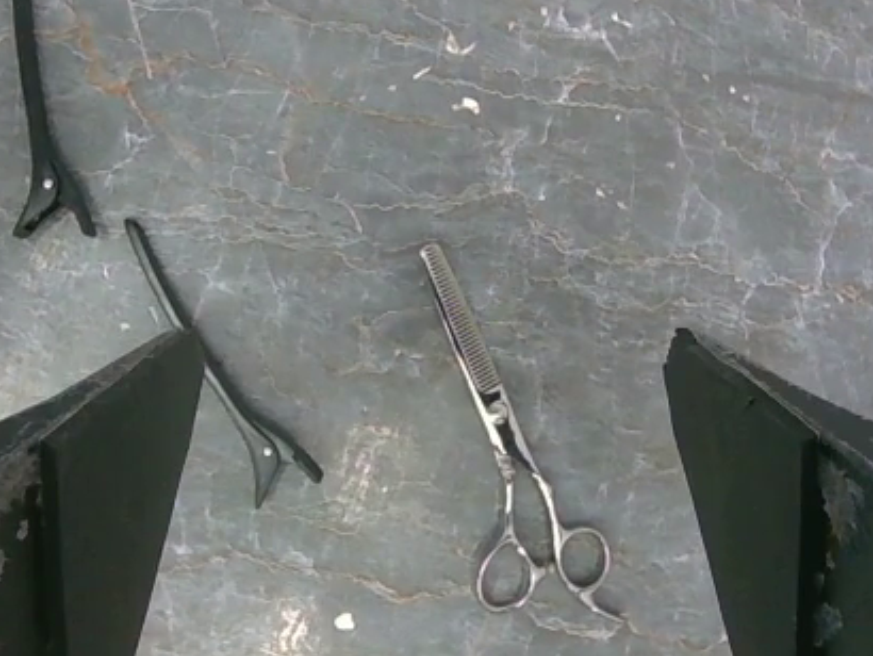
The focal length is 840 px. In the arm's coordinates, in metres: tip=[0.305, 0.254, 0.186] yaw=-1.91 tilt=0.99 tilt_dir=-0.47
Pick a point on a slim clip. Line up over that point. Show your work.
Slim clip: at (28, 75)
Going straight down, the gripper lands at: (347, 343)
Gap right in the picture ≈ -0.116 m
Gap up in the picture ≈ 0.096 m
Picture right, in the arm's axes = (cos(yaw), sin(yaw)) = (cos(-1.91), sin(-1.91)) = (-0.333, -0.943)
Picture up, in the arm's axes = (-sin(yaw), cos(yaw)) = (0.943, -0.333)
Move = gap right × picture right + gap up × picture up = -0.116 × (-0.333, -0.943) + 0.096 × (0.943, -0.333) = (0.129, 0.077) m
Target = tip + move = (0.305, 0.254) + (0.129, 0.077) = (0.434, 0.331) m
Distance to move = √(0.129² + 0.077²) = 0.150 m
Already lined up (within 0.02 m)? 0.150 ≥ 0.02, so no
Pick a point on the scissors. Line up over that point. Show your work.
Scissors: at (495, 410)
Going straight down, the gripper lands at: (347, 343)
Gap right in the picture ≈ 0.057 m
Gap up in the picture ≈ -0.026 m
Picture right, in the arm's axes = (cos(yaw), sin(yaw)) = (cos(-1.91), sin(-1.91)) = (-0.333, -0.943)
Picture up, in the arm's axes = (-sin(yaw), cos(yaw)) = (0.943, -0.333)
Move = gap right × picture right + gap up × picture up = 0.057 × (-0.333, -0.943) + (-0.026) × (0.943, -0.333) = (-0.043, -0.045) m
Target = tip + move = (0.305, 0.254) + (-0.043, -0.045) = (0.262, 0.209) m
Distance to move = √((-0.043)² + (-0.045)²) = 0.062 m
Already lined up (within 0.02 m)? 0.062 ≥ 0.02, so no
